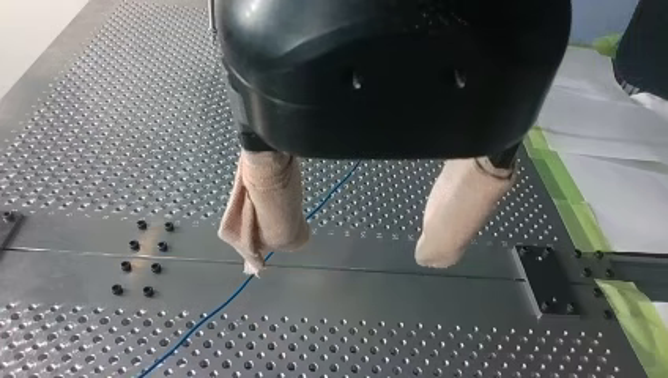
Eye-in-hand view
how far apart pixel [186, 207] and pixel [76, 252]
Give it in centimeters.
Close to 12.7 centimeters.

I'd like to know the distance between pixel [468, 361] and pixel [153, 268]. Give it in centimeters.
That's roughly 33.8 centimeters.

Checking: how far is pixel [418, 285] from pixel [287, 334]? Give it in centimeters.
15.8 centimeters

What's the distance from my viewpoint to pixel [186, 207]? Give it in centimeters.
The depth is 58.0 centimeters.

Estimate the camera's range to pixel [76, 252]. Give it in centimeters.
Maybe 51.2 centimeters.

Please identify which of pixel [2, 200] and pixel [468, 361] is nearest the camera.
Pixel [468, 361] is the nearer one.

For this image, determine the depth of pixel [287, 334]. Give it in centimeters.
Approximately 47.3 centimeters.

